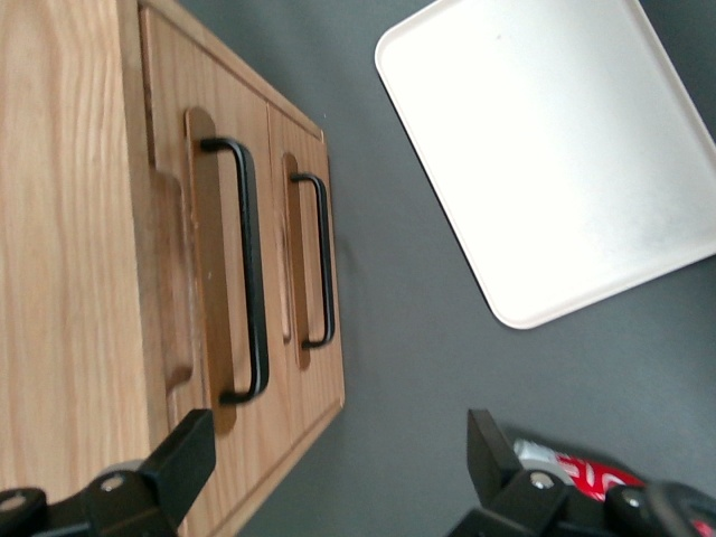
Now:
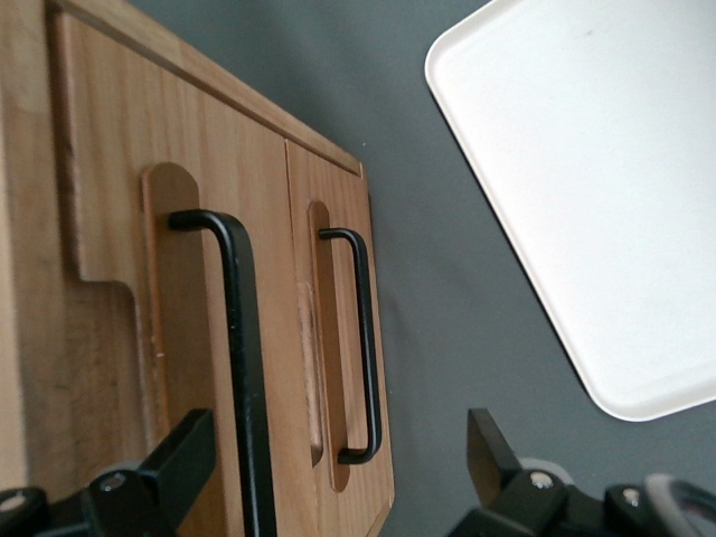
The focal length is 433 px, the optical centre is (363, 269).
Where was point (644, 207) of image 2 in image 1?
[534, 170]
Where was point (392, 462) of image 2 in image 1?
[343, 372]
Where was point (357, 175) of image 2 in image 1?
[319, 139]
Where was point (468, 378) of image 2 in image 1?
[403, 303]
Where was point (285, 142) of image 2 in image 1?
[267, 106]
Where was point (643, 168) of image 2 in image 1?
[534, 141]
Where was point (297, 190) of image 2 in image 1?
[274, 142]
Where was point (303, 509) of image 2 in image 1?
[278, 370]
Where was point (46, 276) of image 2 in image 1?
[142, 163]
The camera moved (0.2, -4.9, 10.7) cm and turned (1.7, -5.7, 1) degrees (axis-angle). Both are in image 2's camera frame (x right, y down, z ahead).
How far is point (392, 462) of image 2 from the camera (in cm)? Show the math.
Match in image 1: (343, 372)
Lens distortion: small
With the camera's turn undone = (343, 372) rotated by (-1.7, 5.7, -1) degrees = (388, 386)
Shift in y = 386 − 462 = -76 px
Pixels from centre = 386 − 269 = 117 px
Depth = (focal length × move down − pixels from centre × move ahead) / shift = (433 × (-4.9) − 117 × 10.7) / (-76) = (-2121.7 − 1251.9) / (-76) = -3373.6 / (-76) = 44.4 cm
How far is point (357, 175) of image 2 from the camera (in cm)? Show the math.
Match in image 1: (319, 139)
Lens distortion: small
With the camera's turn undone = (319, 139) rotated by (-1.7, 5.7, -1) degrees = (360, 154)
Shift in y = 154 − 175 = -21 px
Pixels from centre = 154 − 269 = -115 px
Depth = (focal length × move down − pixels from centre × move ahead) / shift = (433 × (-4.9) − (-115) × 10.7) / (-21) = (-2121.7 − (-1230.5)) / (-21) = -891.2 / (-21) = 42.4 cm
